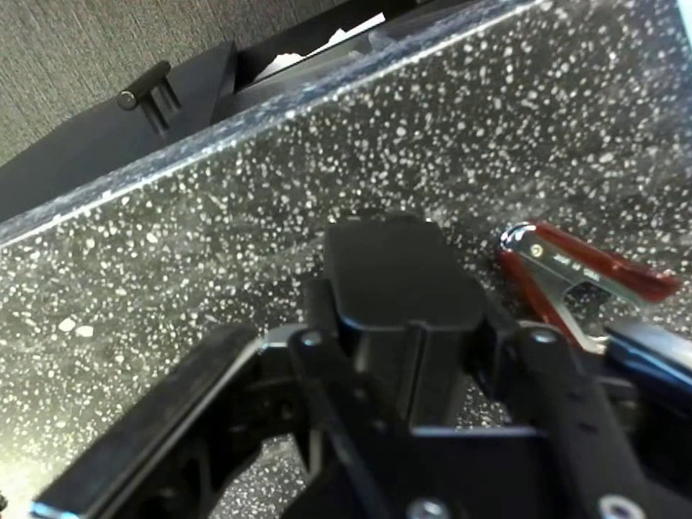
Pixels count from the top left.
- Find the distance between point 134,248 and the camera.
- 18.8 centimetres
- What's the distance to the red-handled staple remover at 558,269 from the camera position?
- 19.9 centimetres
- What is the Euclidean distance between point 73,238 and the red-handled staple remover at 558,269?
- 17.5 centimetres
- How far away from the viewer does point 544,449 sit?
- 9.5 centimetres
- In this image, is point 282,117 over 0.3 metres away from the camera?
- no
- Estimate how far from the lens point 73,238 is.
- 18.3 centimetres
